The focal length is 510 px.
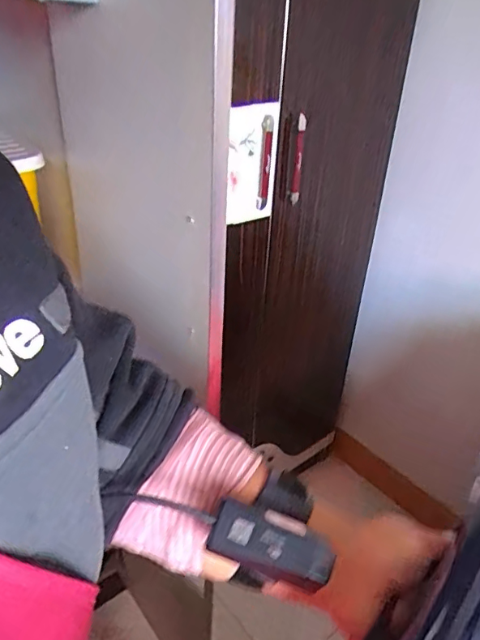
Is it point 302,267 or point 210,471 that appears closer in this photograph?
point 210,471

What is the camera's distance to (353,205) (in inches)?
45.54

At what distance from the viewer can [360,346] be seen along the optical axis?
4.955 ft

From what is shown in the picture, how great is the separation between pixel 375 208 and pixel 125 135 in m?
0.700

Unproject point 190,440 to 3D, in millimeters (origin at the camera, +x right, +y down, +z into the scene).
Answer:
(-33, 80, 338)

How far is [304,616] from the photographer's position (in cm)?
117.9

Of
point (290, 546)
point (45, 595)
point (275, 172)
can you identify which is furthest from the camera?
point (275, 172)

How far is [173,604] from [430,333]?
0.844 meters

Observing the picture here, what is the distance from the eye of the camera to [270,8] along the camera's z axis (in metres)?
0.756

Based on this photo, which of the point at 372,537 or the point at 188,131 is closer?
the point at 372,537

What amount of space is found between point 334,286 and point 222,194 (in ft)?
2.892

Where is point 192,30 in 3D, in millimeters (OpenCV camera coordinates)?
(-38, -230, 406)

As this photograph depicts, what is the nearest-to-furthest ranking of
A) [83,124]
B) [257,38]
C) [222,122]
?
[222,122] → [83,124] → [257,38]

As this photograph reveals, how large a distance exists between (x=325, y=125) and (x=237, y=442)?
84.3 cm

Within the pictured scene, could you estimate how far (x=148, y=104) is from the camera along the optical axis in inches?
20.06

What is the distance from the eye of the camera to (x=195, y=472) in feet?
1.082

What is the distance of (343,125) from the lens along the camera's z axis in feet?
3.217

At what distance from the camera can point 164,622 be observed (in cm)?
97.2

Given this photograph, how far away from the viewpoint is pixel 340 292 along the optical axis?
1.295 m

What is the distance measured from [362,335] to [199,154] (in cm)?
114.1

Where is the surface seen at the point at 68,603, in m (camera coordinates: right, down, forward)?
(-0.068, 0.112, 0.202)

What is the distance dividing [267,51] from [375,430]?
1.004m

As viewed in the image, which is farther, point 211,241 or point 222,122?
point 211,241
